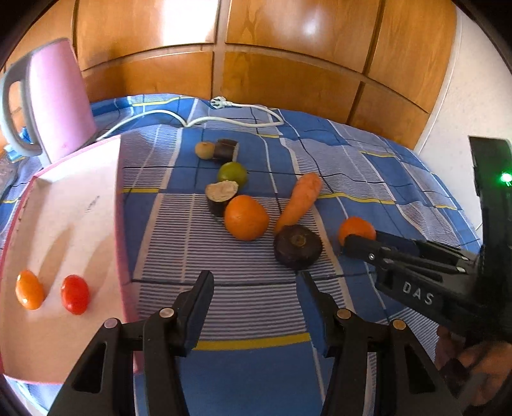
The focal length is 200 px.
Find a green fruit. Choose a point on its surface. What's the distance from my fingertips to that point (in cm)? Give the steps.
Where the fingertips would meet: pixel (253, 274), depth: about 13.1 cm
Green fruit: pixel (232, 171), depth: about 20.0 cm
Forward = object depth - fingertip depth = 20.0 - 13.1 = 6.9 cm
Right of the fingertips: about -2.3 cm
Down from the fingertips: about -8.9 cm
Distance = sqrt(forward^2 + right^2 + down^2) = sqrt(6.9^2 + (-2.3)^2 + (-8.9)^2) = 11.5 cm
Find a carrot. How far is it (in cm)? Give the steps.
Location: (308, 187)
Edges: (289, 200), (308, 210)
Size in the image = sqrt((308 - 289)^2 + (210 - 200)^2) = 21 px
True size: about 2.2 cm
Depth = focal length * true size / size in the image = 200 * 2.2 / 21 = 21.0 cm
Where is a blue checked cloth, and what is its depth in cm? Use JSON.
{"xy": [255, 361], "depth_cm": 10.8}
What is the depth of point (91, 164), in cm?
21.0
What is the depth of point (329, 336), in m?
0.063
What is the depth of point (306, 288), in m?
0.095
